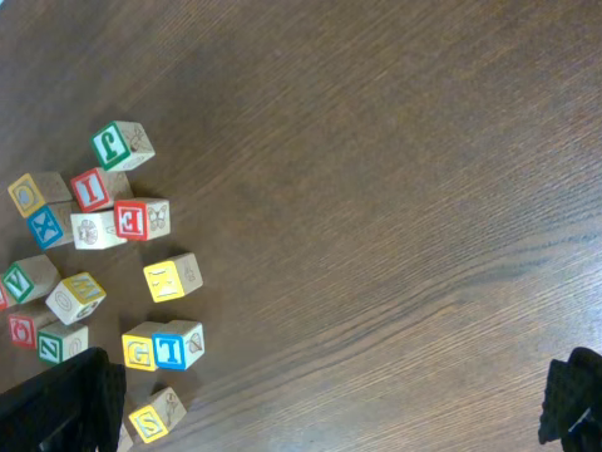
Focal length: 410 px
On which side should I place a label so it sits over the red-faced cube at 139,212, left or right?
(A) right
(B) left
(B)

If this photo were printed on thin paper and viewed from the back against a light, which side would the red-faced cube at 139,212 be on, right or left?
(A) right
(B) left
(A)

To push the blue-faced cube at 179,344 away from the gripper, which side of it should your hand go on, right or left, as seen from the camera?
(A) left
(B) right
(B)

